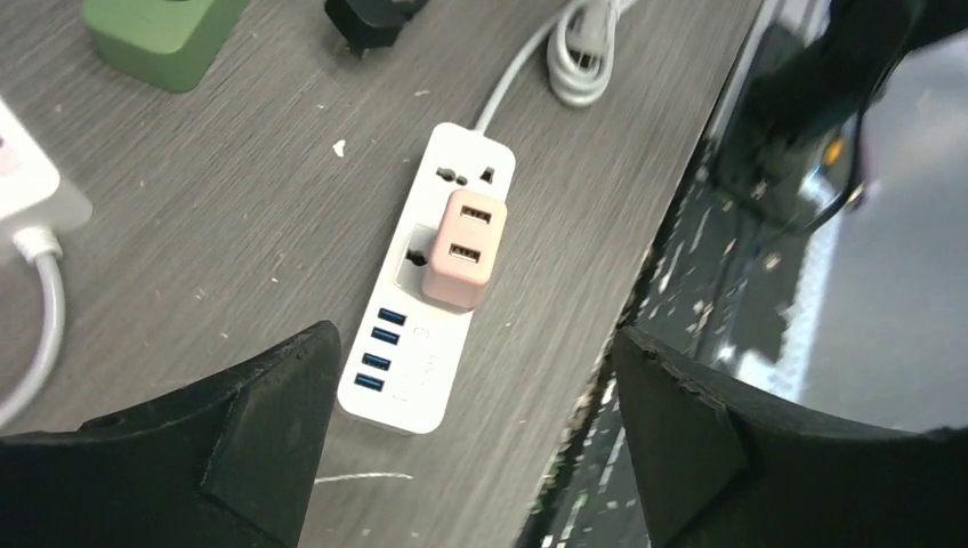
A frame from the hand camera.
Is the tool tip closer to the green power strip at (159,37) or the white power strip at (408,343)? Format: JSON Answer: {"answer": "white power strip"}
